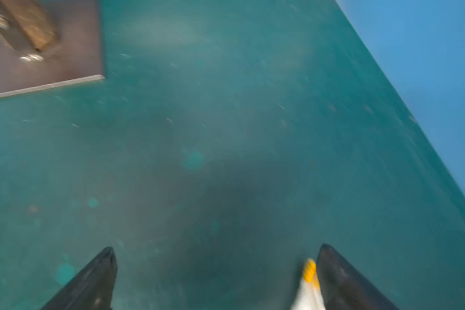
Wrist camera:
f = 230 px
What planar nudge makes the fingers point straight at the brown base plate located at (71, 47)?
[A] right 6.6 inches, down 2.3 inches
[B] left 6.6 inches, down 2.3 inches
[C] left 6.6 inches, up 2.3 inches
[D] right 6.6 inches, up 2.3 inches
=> [C] left 6.6 inches, up 2.3 inches
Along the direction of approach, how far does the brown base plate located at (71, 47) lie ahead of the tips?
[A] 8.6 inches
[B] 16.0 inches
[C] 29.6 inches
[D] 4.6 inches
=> [A] 8.6 inches
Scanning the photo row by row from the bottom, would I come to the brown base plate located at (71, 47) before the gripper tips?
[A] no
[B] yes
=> [A] no
